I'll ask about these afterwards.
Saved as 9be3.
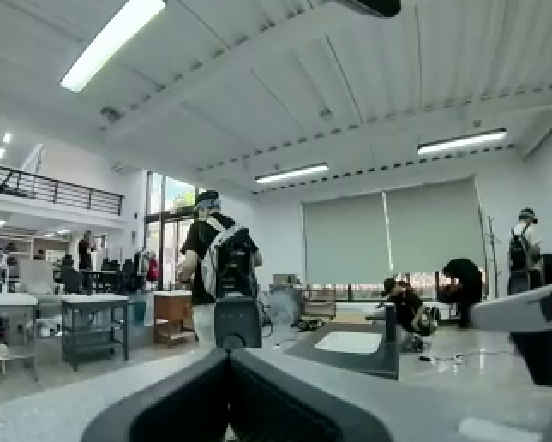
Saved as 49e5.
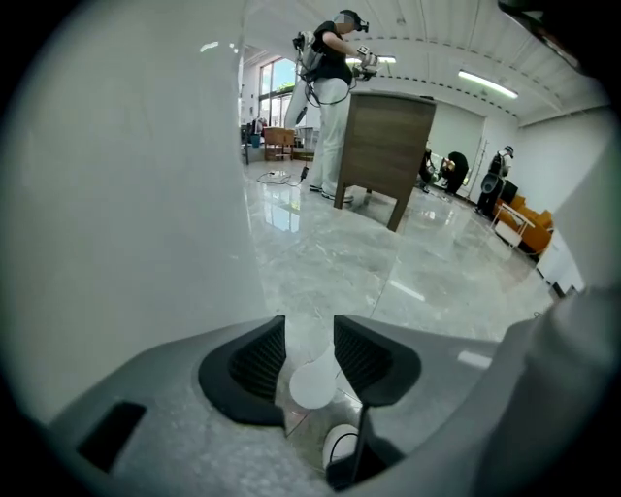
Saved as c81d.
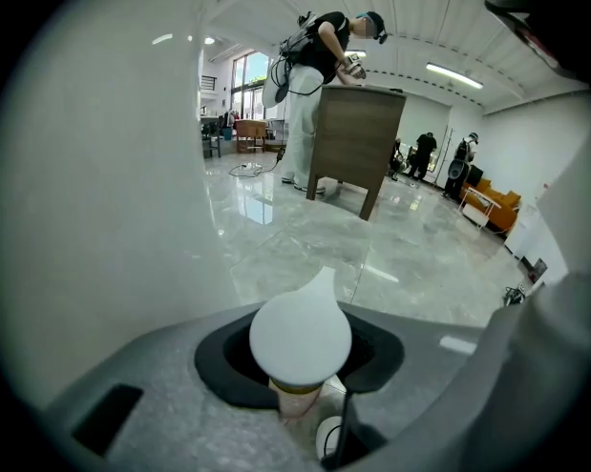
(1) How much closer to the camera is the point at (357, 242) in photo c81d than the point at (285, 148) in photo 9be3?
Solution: 3.19 metres
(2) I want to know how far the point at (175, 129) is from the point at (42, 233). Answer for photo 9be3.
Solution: 4.49 metres
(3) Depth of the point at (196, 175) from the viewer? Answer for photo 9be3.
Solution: 4.43 metres
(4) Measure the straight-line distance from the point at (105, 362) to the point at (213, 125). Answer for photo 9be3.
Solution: 3.21 metres
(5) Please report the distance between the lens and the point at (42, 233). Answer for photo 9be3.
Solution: 4.43 metres
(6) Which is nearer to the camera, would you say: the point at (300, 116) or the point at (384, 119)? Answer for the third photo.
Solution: The point at (384, 119)
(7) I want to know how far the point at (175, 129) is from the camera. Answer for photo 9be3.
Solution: 3.09 metres
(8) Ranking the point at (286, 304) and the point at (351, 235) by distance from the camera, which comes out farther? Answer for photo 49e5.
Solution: The point at (351, 235)
